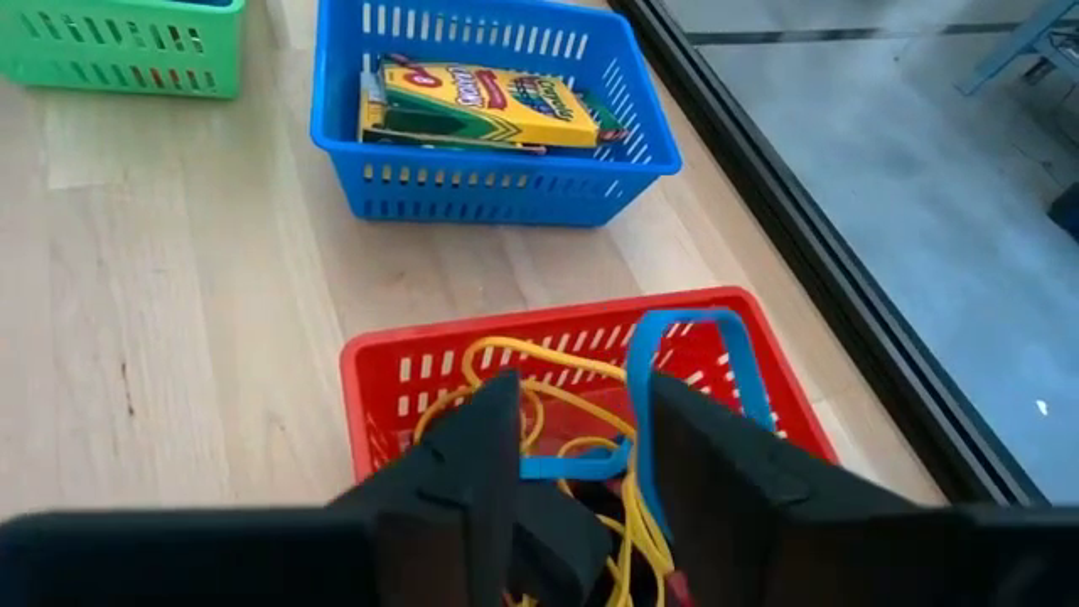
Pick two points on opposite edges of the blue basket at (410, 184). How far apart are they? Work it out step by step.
Physical size ≈ 15.4 cm
Edge pixels: (312, 112), (661, 112)
Size in pixels = 661 - 312 = 349 px
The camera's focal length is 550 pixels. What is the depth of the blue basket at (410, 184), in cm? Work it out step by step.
Depth = focal length * physical size / size in pixels = 550 * 15.4 / 349 = 24.3 cm
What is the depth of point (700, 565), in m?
0.080
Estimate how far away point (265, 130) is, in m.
0.264
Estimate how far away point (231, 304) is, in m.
0.216
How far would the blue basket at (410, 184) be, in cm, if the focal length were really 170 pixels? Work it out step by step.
Depth = focal length * physical size / size in pixels = 170 * 15.4 / 349 = 7.5 cm
